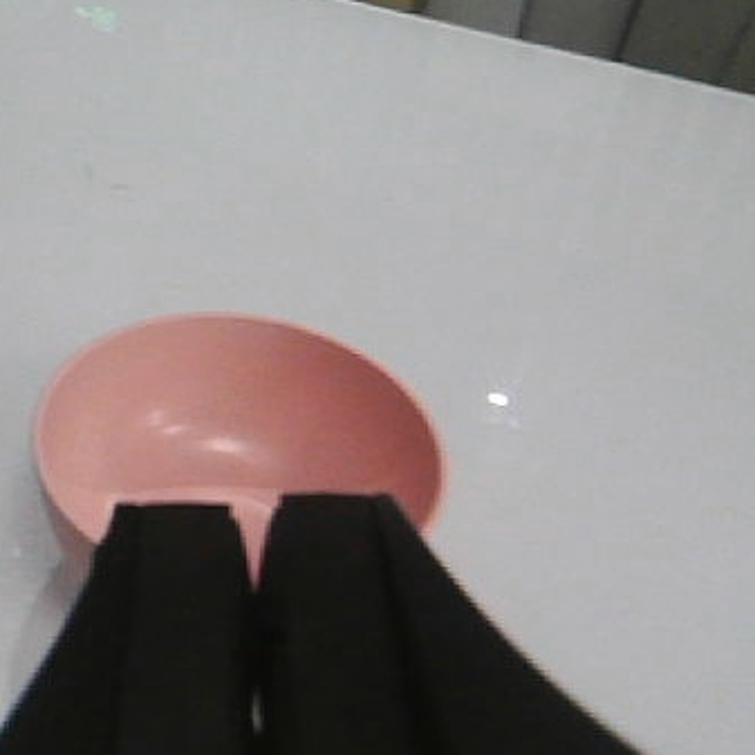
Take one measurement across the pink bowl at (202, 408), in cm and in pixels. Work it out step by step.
True size ≈ 13.2 cm
Edge pixels: (34, 430), (439, 451)
Size in the image = √((439 − 34)² + (451 − 430)²) = 406 px
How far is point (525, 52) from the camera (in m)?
0.85
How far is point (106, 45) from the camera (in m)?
0.75
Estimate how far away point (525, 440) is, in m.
0.46
